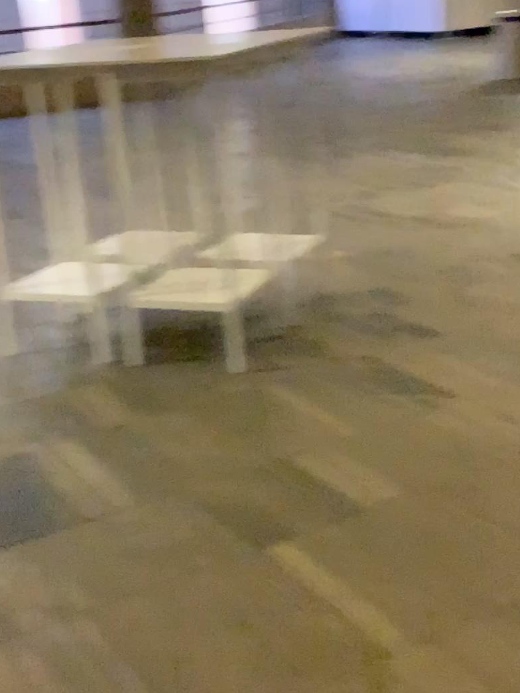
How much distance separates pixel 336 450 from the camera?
3453mm

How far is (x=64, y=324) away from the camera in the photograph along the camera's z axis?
4.91 metres

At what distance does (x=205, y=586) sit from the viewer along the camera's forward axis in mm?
2744

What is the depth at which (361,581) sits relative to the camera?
2.71m

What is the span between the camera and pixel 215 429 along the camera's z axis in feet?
12.1

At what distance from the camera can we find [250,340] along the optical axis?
14.9 feet

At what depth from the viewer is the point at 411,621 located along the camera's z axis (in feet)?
8.26

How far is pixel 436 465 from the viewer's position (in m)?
3.29

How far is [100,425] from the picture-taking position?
379 cm
